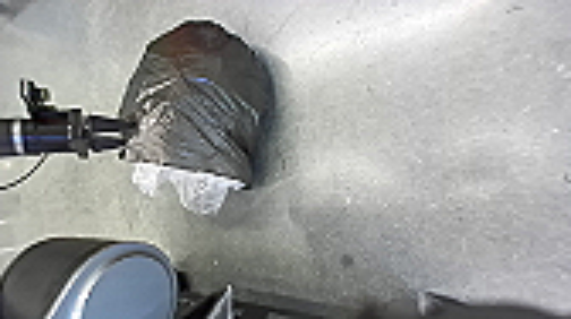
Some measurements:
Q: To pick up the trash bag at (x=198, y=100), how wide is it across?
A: 229 mm
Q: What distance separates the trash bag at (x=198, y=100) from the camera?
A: 510 mm
